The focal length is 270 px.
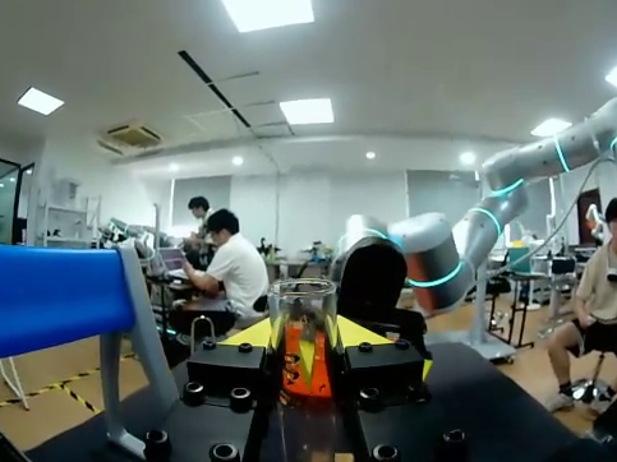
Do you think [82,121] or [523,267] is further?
[82,121]

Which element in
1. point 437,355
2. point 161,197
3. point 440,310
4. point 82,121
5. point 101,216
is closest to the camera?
point 440,310

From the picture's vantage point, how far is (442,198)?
5.130 m

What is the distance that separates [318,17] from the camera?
4.985 feet

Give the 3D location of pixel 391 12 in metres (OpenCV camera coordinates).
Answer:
(0.610, -1.561, 1.408)

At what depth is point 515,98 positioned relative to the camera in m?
2.208

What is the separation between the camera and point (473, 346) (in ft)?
6.364

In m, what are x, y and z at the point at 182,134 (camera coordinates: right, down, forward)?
(-1.904, -1.437, 3.586)

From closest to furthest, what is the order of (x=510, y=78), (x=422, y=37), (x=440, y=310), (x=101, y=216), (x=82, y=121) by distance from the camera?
(x=440, y=310)
(x=422, y=37)
(x=510, y=78)
(x=82, y=121)
(x=101, y=216)

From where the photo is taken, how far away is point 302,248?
5325 mm

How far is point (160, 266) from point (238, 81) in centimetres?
191.3

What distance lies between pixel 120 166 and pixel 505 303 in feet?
24.008

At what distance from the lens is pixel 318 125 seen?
11.791 feet

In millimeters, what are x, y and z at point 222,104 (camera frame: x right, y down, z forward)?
(-997, -1475, 2804)

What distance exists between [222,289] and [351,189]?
3.918 metres

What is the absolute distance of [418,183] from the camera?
521.8cm

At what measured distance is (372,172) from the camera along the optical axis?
5261mm

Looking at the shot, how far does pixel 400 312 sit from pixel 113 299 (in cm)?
28.2

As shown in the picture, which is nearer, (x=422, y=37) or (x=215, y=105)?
(x=422, y=37)

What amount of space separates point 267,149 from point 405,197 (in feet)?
9.350

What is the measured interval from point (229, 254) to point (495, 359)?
2.341 meters

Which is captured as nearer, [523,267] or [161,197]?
[523,267]

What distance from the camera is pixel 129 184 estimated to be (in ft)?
15.639
